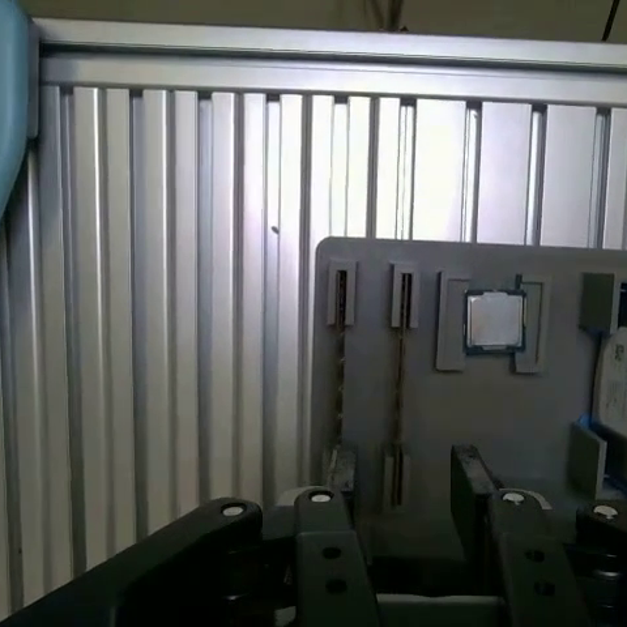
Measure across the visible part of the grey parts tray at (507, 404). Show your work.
True size ≈ 17.0 cm
Edges: (313, 391), (589, 404)
Size in pixels = √((589 − 313)² + (404 − 391)²) = 276 px
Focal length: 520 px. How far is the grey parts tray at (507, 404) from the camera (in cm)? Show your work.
Distance from the camera = focal length × true size / size in pixels = 520 × 17.0 / 276 = 32.0 cm
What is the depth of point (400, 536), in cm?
32.1
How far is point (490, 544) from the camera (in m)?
0.102
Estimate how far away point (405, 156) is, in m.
0.308
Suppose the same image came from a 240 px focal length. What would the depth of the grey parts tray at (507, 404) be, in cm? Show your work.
Distance from the camera = focal length × true size / size in pixels = 240 × 17.0 / 276 = 14.8 cm
